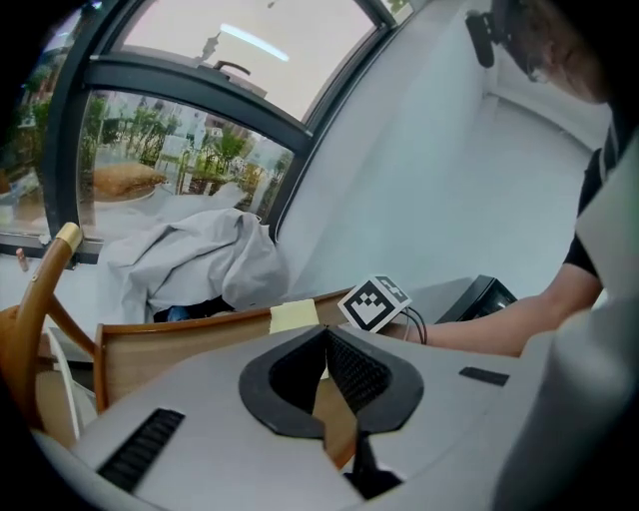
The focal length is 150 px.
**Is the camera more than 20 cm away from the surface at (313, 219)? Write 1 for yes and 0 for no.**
1

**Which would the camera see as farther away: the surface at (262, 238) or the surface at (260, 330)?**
the surface at (262, 238)

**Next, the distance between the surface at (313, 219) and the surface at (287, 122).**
36.9 cm

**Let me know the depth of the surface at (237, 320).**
23.2 cm

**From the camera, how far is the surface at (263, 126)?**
40.5 cm

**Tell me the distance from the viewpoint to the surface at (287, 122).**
42.9 cm

